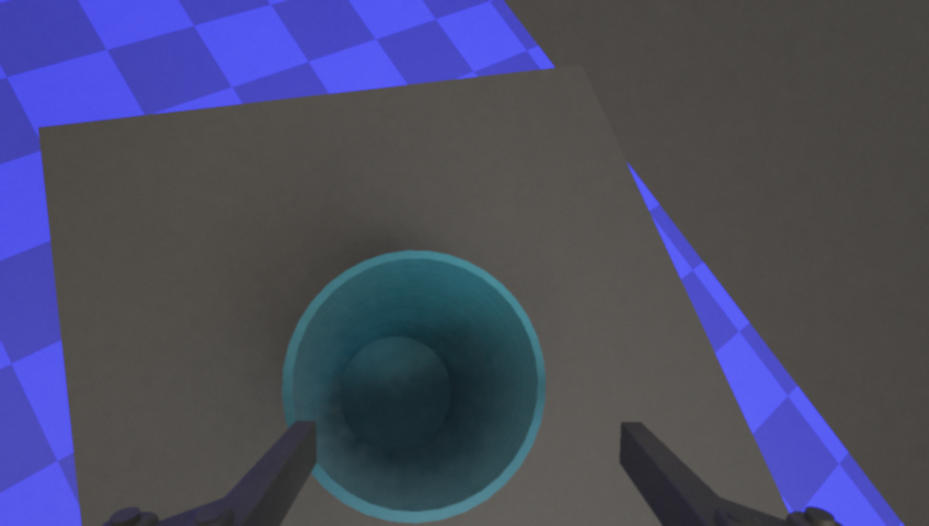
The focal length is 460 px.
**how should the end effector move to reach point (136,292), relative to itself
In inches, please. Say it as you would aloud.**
left: six inches, then up: one inch, then forward: four inches

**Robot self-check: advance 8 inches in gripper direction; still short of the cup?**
no

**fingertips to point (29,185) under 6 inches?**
no

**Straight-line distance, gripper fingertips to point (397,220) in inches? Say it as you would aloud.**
six inches

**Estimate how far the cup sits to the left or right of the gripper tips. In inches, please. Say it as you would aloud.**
left: one inch

